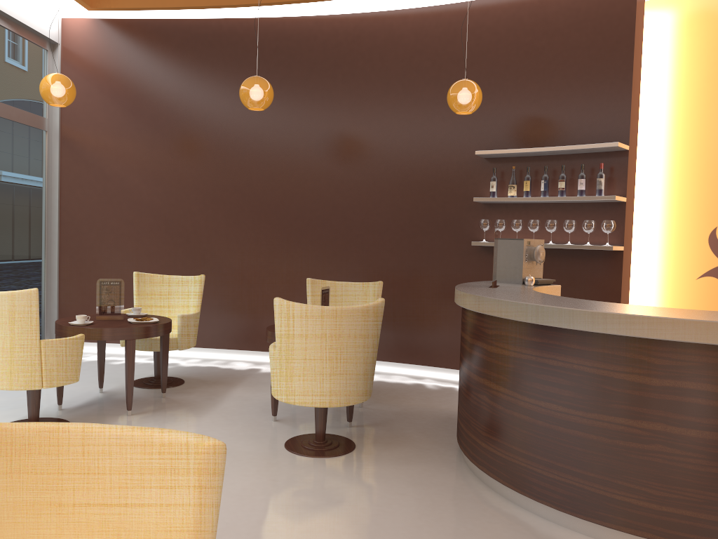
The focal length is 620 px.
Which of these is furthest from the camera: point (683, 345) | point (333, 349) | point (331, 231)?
point (331, 231)

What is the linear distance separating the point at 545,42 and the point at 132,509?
18.7 ft

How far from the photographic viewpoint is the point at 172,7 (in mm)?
6783

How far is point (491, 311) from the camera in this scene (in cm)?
341

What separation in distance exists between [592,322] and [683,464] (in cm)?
71

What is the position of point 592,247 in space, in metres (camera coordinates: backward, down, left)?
(-5.34, -0.19, -2.00)

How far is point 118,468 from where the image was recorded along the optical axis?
127 cm

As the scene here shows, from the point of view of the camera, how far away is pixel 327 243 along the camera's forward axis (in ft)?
22.3

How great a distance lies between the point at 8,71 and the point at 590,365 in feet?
20.5

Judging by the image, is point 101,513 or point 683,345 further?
point 683,345

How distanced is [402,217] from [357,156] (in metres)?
0.82

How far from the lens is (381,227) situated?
21.7 feet

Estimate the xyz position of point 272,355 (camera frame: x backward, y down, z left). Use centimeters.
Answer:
(-399, 55, 56)

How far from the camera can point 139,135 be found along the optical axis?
23.2 ft

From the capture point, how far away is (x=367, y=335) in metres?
3.92

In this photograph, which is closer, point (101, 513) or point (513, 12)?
point (101, 513)

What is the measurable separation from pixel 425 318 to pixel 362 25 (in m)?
3.17

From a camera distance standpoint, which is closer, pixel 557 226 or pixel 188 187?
pixel 557 226

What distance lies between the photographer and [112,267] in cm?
717

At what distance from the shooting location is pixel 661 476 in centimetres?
277

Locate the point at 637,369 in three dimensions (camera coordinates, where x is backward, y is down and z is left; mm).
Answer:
(-2814, 452, -1258)

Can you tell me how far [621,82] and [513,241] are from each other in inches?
76.2

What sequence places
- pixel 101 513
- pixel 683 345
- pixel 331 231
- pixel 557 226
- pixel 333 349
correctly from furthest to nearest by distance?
pixel 331 231, pixel 557 226, pixel 333 349, pixel 683 345, pixel 101 513
